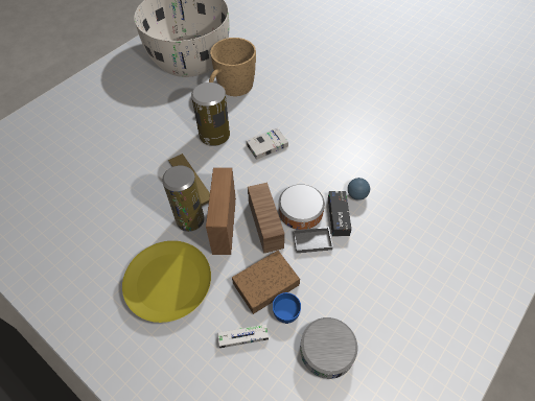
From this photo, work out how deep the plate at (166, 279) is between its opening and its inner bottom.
roughly 1.1 centimeters
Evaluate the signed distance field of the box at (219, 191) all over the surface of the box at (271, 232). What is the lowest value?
roughly 2.5 centimeters
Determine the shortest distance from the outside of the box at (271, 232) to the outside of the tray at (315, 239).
roughly 2.0 centimeters
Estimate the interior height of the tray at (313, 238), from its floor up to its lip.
roughly 1.0 centimeters
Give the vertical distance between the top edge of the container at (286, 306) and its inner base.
roughly 2.0 centimeters
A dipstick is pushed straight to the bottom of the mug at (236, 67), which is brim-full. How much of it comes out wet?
roughly 8.6 centimeters
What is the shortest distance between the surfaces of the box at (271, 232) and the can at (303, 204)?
roughly 1.0 centimeters
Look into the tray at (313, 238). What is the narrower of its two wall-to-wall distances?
roughly 3.8 centimeters
